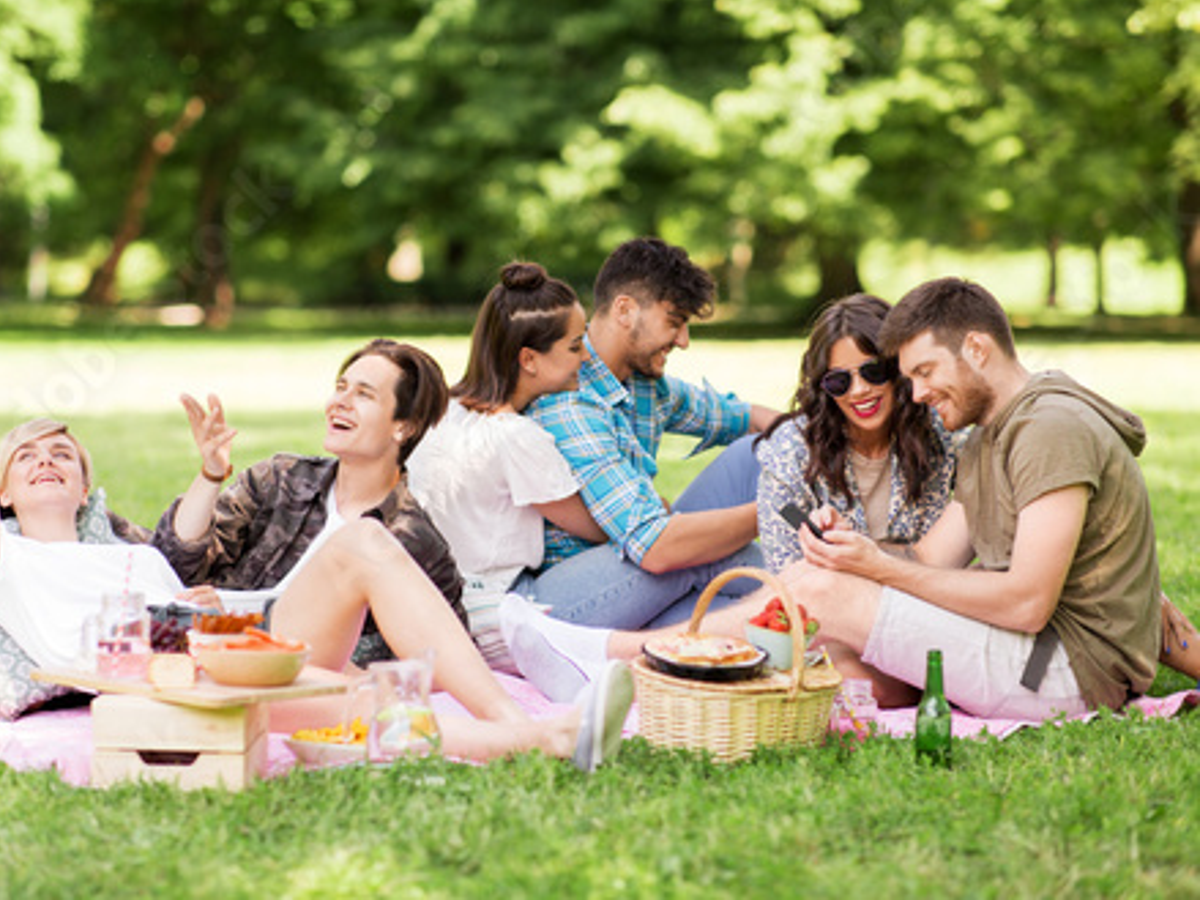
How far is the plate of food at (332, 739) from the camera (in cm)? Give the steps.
Edge pixels: (287, 745), (369, 728)
Physical size ≈ 21.6 cm
Apparent size = sqrt((369 - 287)^2 + (745 - 728)^2) = 84 px
Focal length ≈ 1580 px
Depth = focal length * physical size / apparent size = 1580 * 21.6 / 84 = 406.3 cm
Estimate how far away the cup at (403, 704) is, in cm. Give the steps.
Edge pixels: (403, 659), (403, 758)
Physical size ≈ 25.0 cm
Apparent size = 758 - 659 = 99 px
Depth = focal length * physical size / apparent size = 1580 * 25.0 / 99 = 399.0 cm
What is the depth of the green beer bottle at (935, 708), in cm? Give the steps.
Edge pixels: (935, 649), (932, 763)
Physical size ≈ 29.6 cm
Apparent size = sqrt((935 - 932)^2 + (763 - 649)^2) = 114 px
Depth = focal length * physical size / apparent size = 1580 * 29.6 / 114 = 410.2 cm
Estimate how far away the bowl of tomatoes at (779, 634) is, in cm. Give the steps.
Edge pixels: (745, 630), (818, 630)
Physical size ≈ 20.0 cm
Apparent size = 818 - 745 = 73 px
Depth = focal length * physical size / apparent size = 1580 * 20.0 / 73 = 432.9 cm
